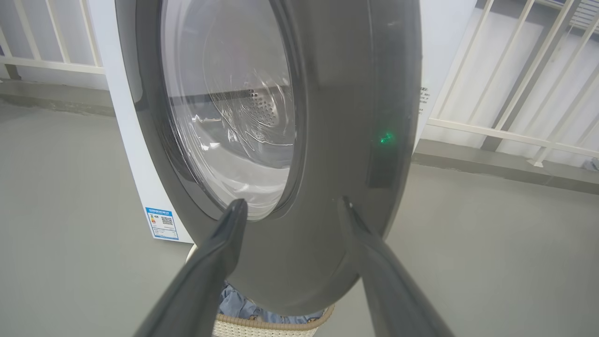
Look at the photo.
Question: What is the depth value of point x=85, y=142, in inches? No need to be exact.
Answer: 39 inches

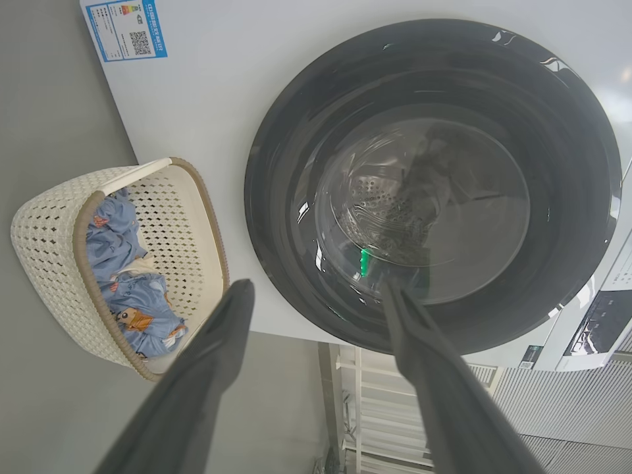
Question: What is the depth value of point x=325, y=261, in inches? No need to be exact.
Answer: 21 inches

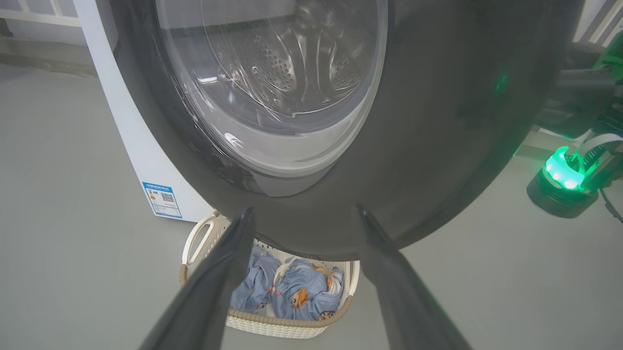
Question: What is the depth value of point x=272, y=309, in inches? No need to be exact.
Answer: 18 inches

